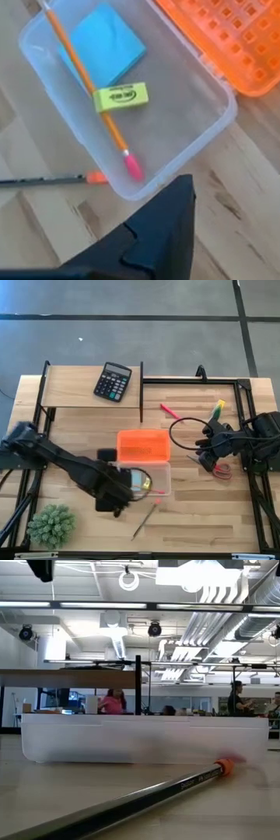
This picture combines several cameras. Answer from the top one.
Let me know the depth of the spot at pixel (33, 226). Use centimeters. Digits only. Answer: 41.4
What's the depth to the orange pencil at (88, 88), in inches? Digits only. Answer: 15.6
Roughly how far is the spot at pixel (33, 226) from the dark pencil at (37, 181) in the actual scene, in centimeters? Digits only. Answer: 4.5
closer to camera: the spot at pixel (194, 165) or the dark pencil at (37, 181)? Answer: spot at pixel (194, 165)
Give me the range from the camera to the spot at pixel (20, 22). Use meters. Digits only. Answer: 0.466
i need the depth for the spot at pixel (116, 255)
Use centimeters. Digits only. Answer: 6.3
